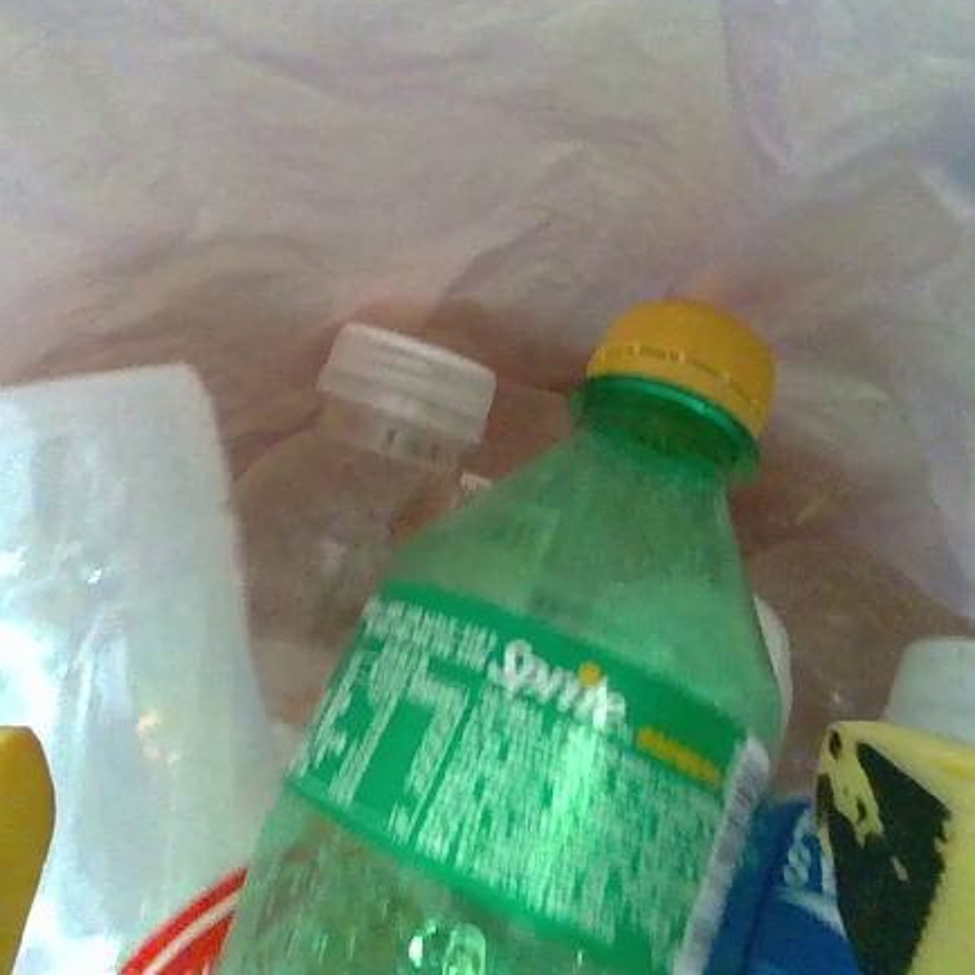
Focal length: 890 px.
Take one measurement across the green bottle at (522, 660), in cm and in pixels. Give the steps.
True span ≈ 5.7 cm
Endpoints: (367, 605), (773, 751)
Span in pixels = √((773 - 367)² + (751 - 605)²) = 431 px
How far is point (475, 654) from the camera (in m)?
0.11
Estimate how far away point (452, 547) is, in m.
0.12
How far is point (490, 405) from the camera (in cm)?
22.0
